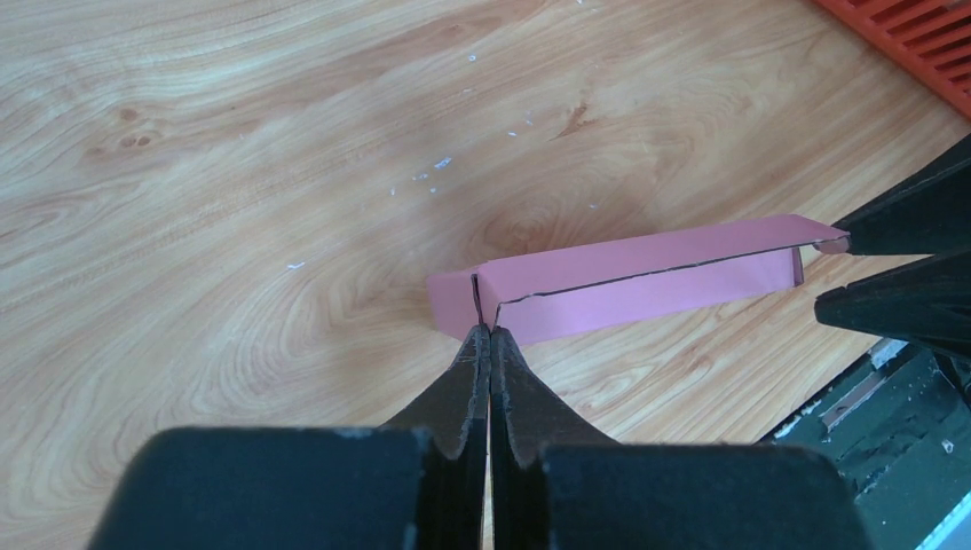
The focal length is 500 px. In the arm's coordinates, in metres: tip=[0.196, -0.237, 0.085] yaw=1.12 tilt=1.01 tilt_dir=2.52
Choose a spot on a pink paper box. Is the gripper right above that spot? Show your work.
Pink paper box: at (571, 277)
Going straight down, the gripper lands at: (445, 333)
Error right in the picture ~ 0.020 m
Error up in the picture ~ 0.018 m
Picture right, in the arm's axes = (cos(yaw), sin(yaw)) = (cos(1.12), sin(1.12)) = (0.436, 0.900)
Picture up, in the arm's axes = (-sin(yaw), cos(yaw)) = (-0.900, 0.436)
Move = error right * picture right + error up * picture up = 0.020 * (0.436, 0.900) + 0.018 * (-0.900, 0.436) = (-0.007, 0.026) m
Target = tip + move = (0.196, -0.237) + (-0.007, 0.026) = (0.189, -0.211) m
Distance to move = sqrt((-0.007)**2 + 0.026**2) = 0.027 m
Lined up (within 0.02 m)? 0.027 >= 0.02, so no
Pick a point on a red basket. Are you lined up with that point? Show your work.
Red basket: at (918, 29)
Going straight down, the gripper lands at: (445, 333)
Error right in the picture ~ 0.264 m
Error up in the picture ~ 0.177 m
Picture right, in the arm's axes = (cos(yaw), sin(yaw)) = (cos(1.12), sin(1.12)) = (0.436, 0.900)
Picture up, in the arm's axes = (-sin(yaw), cos(yaw)) = (-0.900, 0.436)
Move = error right * picture right + error up * picture up = 0.264 * (0.436, 0.900) + 0.177 * (-0.900, 0.436) = (-0.044, 0.315) m
Target = tip + move = (0.196, -0.237) + (-0.044, 0.315) = (0.152, 0.078) m
Distance to move = sqrt((-0.044)**2 + 0.315**2) = 0.318 m
Lined up (within 0.02 m)? 0.318 >= 0.02, so no
